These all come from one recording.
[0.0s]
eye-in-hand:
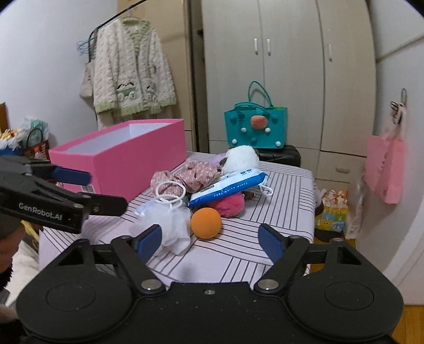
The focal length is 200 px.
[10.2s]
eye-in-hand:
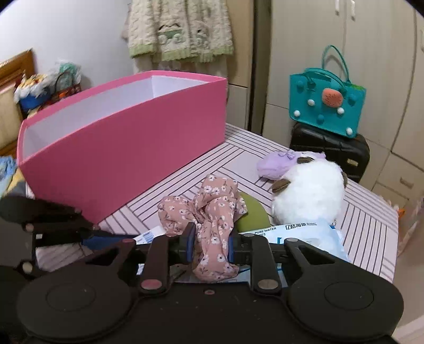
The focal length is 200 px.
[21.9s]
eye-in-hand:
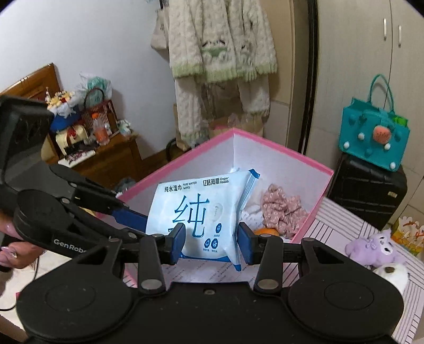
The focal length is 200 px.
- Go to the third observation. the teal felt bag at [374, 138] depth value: 518 mm
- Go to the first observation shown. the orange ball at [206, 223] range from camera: 241 mm
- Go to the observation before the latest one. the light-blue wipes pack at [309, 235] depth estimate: 128 mm
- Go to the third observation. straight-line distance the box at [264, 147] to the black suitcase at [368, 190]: 639 mm
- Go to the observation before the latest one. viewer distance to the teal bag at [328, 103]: 567 mm
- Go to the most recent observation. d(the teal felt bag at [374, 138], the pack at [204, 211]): 733 mm
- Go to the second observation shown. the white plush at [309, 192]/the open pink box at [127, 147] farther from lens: the open pink box
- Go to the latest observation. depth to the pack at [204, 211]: 155 mm
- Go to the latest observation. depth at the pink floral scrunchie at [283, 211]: 286 mm
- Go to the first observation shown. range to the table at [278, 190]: 359 mm
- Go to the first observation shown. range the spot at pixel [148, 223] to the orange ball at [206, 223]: 70 mm
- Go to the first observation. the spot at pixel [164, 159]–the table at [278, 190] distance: 248 mm
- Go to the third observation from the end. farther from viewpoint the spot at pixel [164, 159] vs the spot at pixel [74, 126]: the spot at pixel [74, 126]
